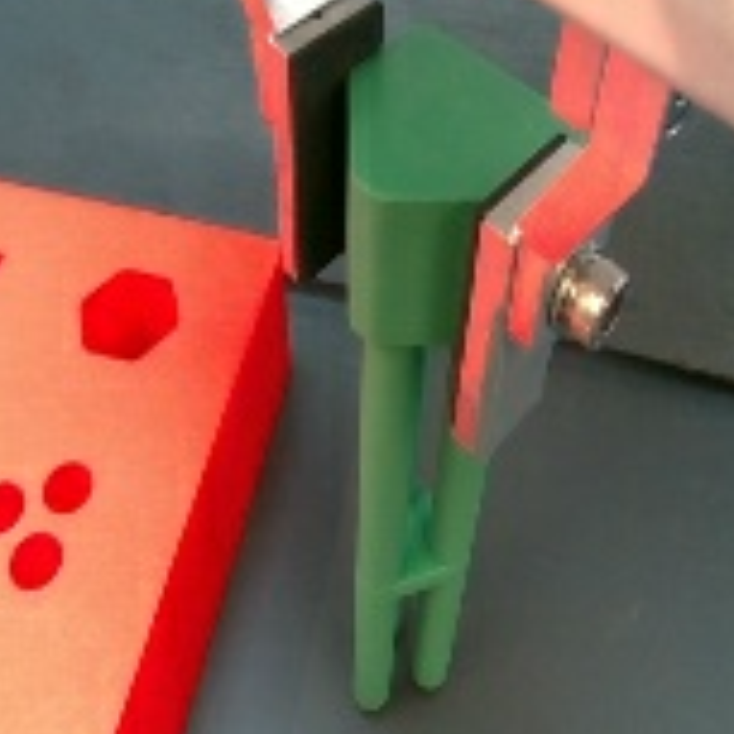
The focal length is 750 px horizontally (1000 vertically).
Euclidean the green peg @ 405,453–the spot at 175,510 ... 8.5 centimeters
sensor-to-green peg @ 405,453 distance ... 16.6 centimeters
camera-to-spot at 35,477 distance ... 22.3 centimeters
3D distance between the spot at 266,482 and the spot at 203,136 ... 12.6 centimeters
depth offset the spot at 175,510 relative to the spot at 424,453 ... -7.8 centimeters
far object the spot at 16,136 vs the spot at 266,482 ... the spot at 16,136
